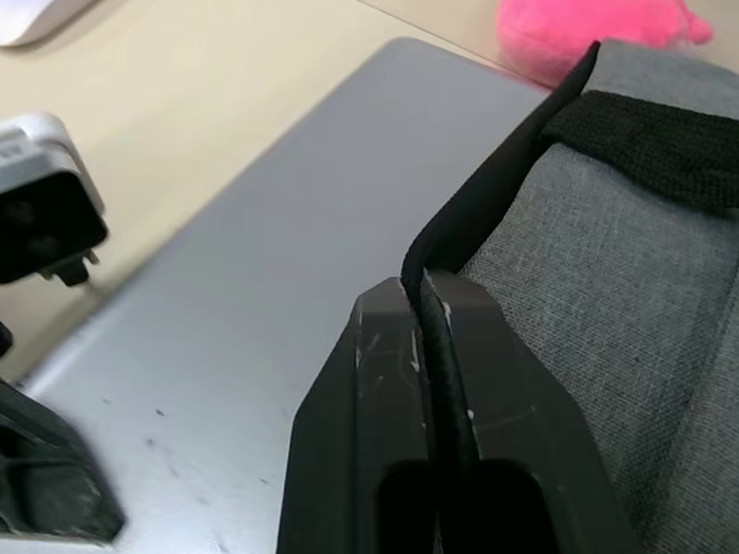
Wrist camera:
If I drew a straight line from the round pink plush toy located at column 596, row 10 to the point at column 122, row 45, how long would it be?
From the round pink plush toy located at column 596, row 10 to the point at column 122, row 45 it is 0.280 meters.

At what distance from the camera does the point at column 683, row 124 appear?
The camera is separated from the point at column 683, row 124 by 0.137 meters.

